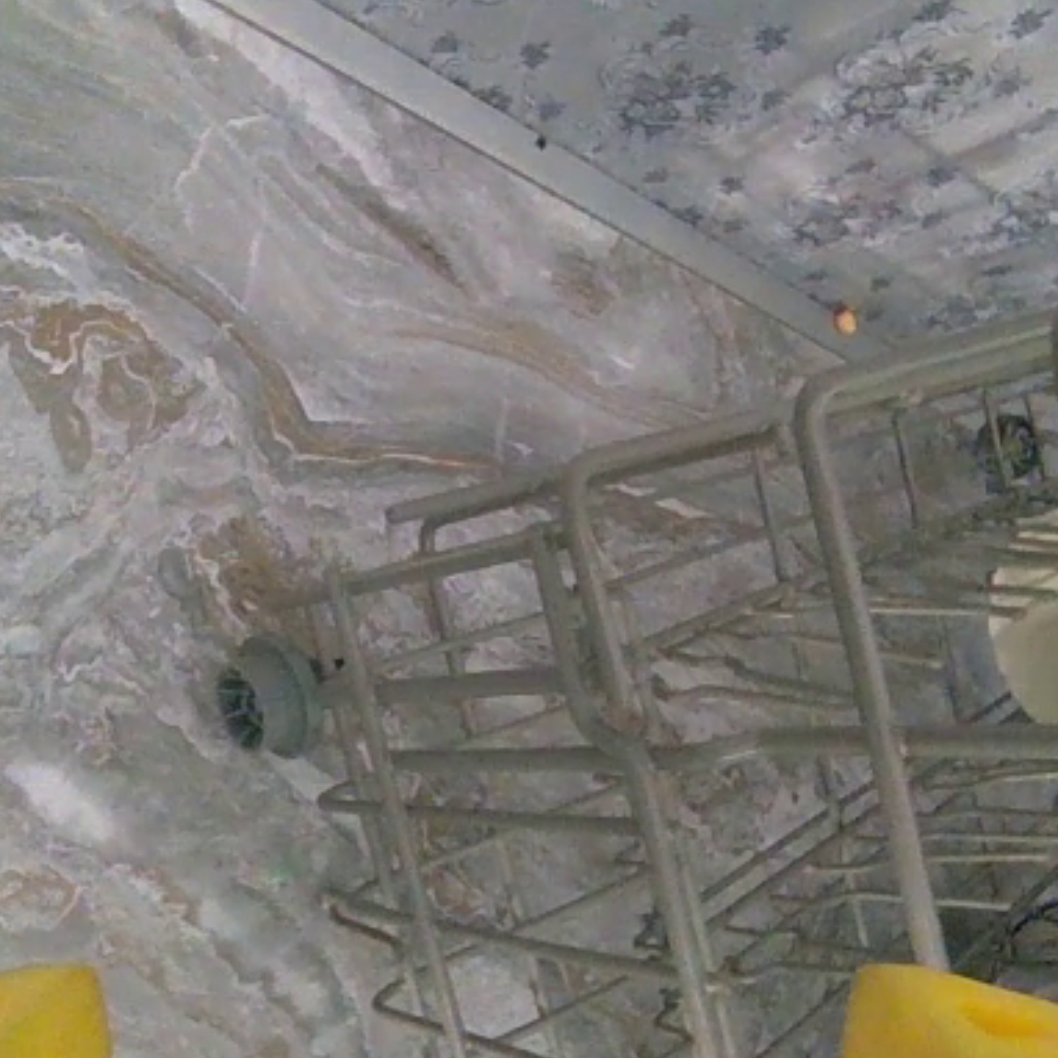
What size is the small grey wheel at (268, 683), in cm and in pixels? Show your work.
Actual size ≈ 3.1 cm
Edge pixels: (268, 638), (268, 751)
Size in the image = 751 - 638 = 113 px
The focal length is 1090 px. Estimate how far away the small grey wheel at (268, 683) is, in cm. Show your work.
Depth = focal length * actual size / size in the image = 1090 * 3.1 / 113 = 29.9 cm
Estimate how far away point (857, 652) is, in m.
0.161
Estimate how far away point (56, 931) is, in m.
0.285
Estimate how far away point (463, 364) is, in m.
0.392
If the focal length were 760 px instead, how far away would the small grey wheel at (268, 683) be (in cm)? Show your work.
Depth = focal length * actual size / size in the image = 760 * 3.1 / 113 = 20.8 cm
